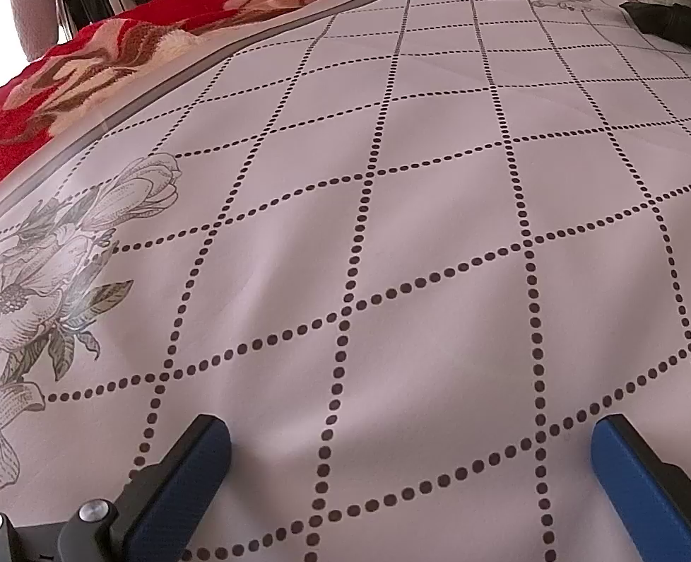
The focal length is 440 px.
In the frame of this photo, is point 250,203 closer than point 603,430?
No

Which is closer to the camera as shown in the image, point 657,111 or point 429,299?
point 429,299

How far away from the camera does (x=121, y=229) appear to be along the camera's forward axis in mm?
150

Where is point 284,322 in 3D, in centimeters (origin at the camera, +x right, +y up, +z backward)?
(-1.7, -1.1, -11.7)

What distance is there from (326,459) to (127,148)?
17.7 centimetres

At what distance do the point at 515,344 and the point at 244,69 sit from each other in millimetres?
210

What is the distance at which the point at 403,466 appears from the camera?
0.293 feet

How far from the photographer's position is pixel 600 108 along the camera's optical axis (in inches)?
6.69

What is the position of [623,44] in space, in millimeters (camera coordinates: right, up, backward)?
(200, 181, -233)

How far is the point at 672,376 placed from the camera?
0.297 ft

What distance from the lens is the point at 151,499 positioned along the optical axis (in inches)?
2.64

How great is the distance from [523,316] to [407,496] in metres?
0.06

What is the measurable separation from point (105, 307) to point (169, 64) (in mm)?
204

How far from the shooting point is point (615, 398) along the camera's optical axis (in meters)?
0.09

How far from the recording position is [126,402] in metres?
0.11

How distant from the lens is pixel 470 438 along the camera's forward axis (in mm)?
91

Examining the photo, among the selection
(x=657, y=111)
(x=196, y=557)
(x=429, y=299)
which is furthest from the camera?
(x=657, y=111)
